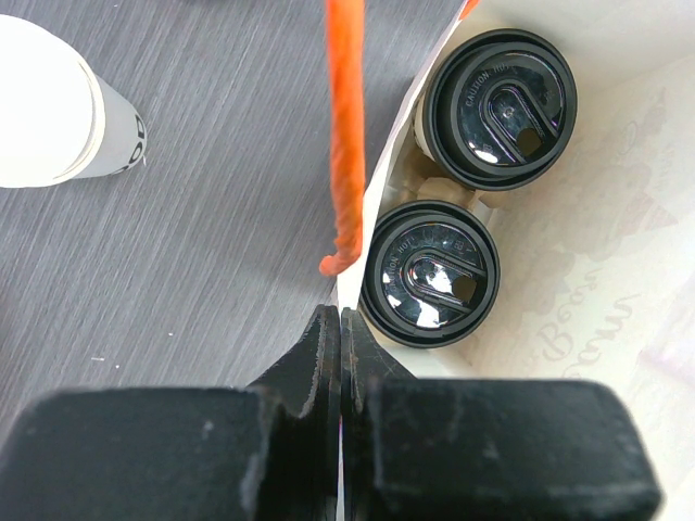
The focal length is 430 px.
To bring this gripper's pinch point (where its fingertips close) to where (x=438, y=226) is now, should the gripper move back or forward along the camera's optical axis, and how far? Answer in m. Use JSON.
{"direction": "forward", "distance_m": 0.154}

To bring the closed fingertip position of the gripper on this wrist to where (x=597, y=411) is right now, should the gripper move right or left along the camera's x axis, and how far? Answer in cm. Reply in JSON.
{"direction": "right", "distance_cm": 2.3}

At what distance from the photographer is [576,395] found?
0.114ft

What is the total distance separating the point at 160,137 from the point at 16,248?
15.2cm

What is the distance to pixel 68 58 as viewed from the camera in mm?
225

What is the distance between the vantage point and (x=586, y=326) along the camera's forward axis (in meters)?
0.261

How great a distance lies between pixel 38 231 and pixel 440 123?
33.4cm

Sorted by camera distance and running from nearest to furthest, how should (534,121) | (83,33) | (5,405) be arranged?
(534,121)
(83,33)
(5,405)

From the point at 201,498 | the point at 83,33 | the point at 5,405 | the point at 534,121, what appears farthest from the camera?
the point at 5,405

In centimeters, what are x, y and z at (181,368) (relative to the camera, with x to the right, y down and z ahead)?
(-15.0, 9.5, 38.3)

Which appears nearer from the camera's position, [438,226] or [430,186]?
[438,226]

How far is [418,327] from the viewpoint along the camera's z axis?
305 mm

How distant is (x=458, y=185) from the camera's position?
0.338m

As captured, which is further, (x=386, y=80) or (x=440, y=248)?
(x=386, y=80)

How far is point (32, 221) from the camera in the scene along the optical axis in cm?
35.1

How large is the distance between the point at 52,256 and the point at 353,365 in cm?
36.7

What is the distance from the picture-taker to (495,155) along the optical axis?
11.13 inches

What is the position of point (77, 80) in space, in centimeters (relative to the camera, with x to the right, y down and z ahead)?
(-14.6, -9.8, 22.7)

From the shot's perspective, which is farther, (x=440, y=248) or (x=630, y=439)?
(x=440, y=248)

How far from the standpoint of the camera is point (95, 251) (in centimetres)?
36.0

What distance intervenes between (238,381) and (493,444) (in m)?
0.387

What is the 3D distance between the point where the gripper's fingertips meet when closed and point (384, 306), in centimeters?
15.0

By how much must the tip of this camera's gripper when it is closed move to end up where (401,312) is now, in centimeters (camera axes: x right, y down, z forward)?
(4.1, 1.7, 15.3)

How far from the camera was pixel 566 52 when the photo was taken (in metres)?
0.290

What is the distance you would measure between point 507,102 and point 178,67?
25.8 cm

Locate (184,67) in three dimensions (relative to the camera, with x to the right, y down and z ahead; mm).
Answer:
(-135, -160, 347)

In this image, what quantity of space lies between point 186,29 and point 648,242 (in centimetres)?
36.4
